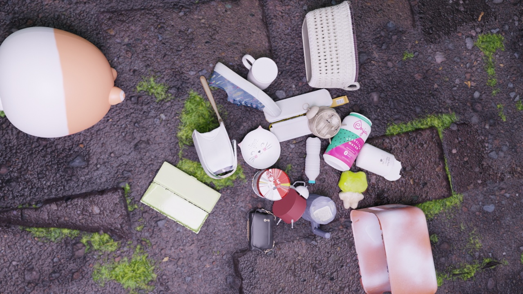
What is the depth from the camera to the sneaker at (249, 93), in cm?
107.7
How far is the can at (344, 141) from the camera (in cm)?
112.6
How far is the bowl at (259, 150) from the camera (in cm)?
109.5
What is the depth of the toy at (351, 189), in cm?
114.4
